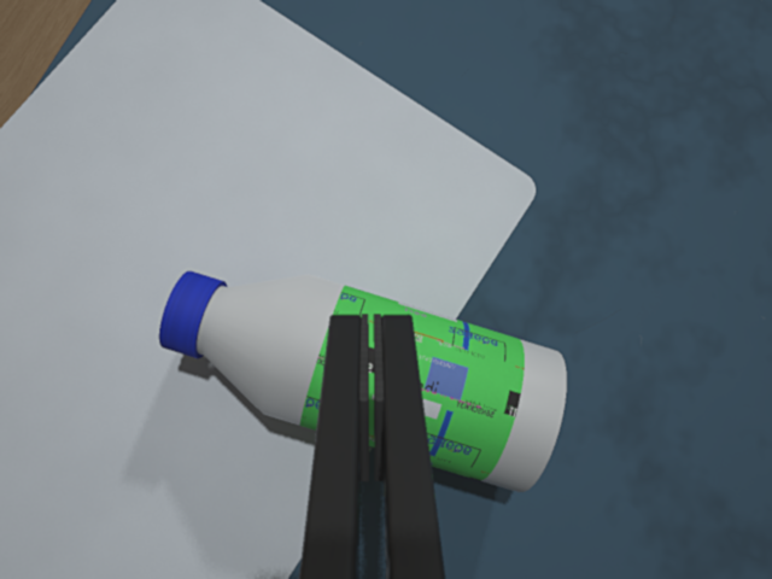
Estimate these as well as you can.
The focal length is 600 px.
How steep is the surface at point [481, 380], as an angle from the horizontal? 10°
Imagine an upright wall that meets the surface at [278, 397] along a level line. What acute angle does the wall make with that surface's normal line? 47°
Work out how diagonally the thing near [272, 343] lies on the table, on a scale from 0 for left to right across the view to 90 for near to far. 17°
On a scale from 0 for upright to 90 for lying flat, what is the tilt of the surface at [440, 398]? 79°
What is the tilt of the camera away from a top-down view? 12°
